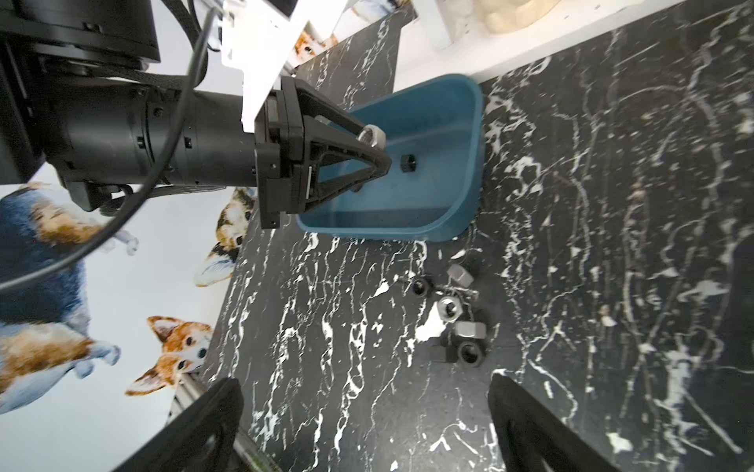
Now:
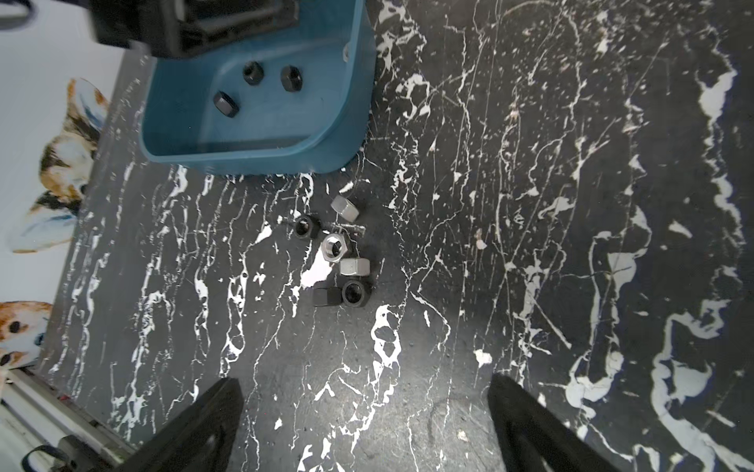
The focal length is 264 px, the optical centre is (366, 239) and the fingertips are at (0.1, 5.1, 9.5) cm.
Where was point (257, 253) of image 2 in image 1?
[375, 305]
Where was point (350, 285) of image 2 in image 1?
[465, 345]
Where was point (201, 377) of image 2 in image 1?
[325, 407]
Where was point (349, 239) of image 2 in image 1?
[463, 302]
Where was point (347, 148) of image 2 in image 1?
[462, 222]
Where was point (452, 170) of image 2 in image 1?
[569, 245]
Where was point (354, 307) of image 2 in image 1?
[469, 366]
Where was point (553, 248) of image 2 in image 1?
[702, 335]
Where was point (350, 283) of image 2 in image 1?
[465, 344]
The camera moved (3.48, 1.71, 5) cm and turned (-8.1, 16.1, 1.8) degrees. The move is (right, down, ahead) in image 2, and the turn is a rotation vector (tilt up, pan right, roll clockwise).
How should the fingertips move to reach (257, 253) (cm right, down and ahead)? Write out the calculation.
In image 1: (375, 305)
Lens distortion: small
Corrected for the turn = (375, 305) rotated by (8.1, -16.1, -1.8) degrees = (302, 268)
Disparity in x = 302 - 257 = 45 px
Pixels from centre = 302 - 366 = -64 px
Depth = (focal length * move right - pixels from centre * move ahead) / disparity = (264 * 3.48 - (-64) * 5) / 45 = (918.72 - (-320)) / 45 = 1238.72 / 45 = 27.5 cm
Right of the camera = (x - centre x) * depth / focal length = (257 - 366) * 27.5 / 264 = -11.4 cm
Down from the camera = (y - centre y) * depth / focal length = (253 - 239) * 27.5 / 264 = 1.5 cm
From the fingertips = (right, down, depth) - fingertips = (-11.4, 1.5, 27.5) - (0.1, 5.1, 9.5) = (-11.5, -3.6, 18.0) cm
Between the fingers? no
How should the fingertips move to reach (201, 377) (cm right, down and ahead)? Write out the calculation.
In image 1: (325, 407)
Lens distortion: small
Corrected for the turn = (325, 407) rotated by (8.1, -16.1, -1.8) degrees = (255, 372)
Disparity in x = 255 - 201 = 54 px
Pixels from centre = 255 - 366 = -111 px
Depth = (focal length * move right - pixels from centre * move ahead) / disparity = (264 * 3.48 - (-111) * 5) / 54 = (918.72 - (-555)) / 54 = 1473.72 / 54 = 27.3 cm
Right of the camera ≈ -17.1 cm
Down from the camera ≈ 13.2 cm
From the fingertips = (right, down, depth) - fingertips = (-17.1, 13.2, 27.3) - (0.1, 5.1, 9.5) = (-17.2, 8.1, 17.8) cm
Between the fingers? no
